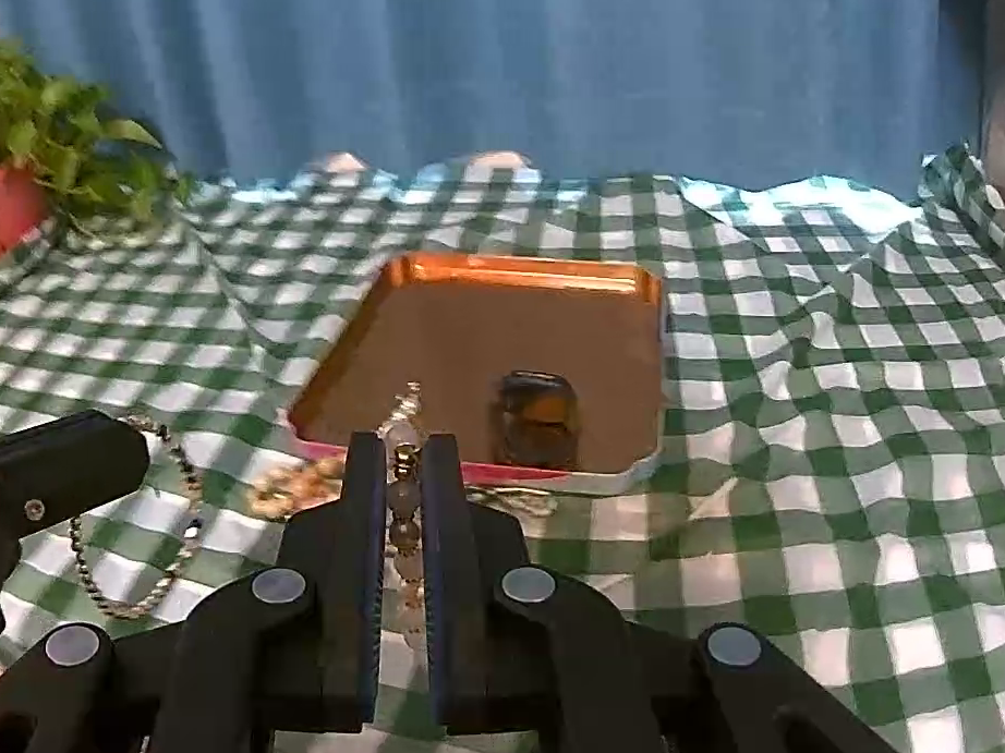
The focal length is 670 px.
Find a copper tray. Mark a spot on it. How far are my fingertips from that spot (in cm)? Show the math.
Where the fingertips would meet: pixel (408, 465), depth ≈ 12.9 cm
Copper tray: pixel (451, 324), depth ≈ 55.2 cm
Ahead = object depth - fingertip depth = 55.2 - 12.9 = 42.3 cm
Right of the fingertips ≈ 3.9 cm
Down from the fingertips ≈ -0.1 cm
Straight-line distance = sqrt(ahead^2 + right^2 + down^2) = sqrt(42.3^2 + 3.9^2 + (-0.1)^2) = 42.5 cm
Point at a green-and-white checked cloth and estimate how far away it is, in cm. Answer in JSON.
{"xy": [906, 466], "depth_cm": 31.5}
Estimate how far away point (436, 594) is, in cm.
7.8
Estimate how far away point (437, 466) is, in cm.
11.0
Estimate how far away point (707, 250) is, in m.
0.585
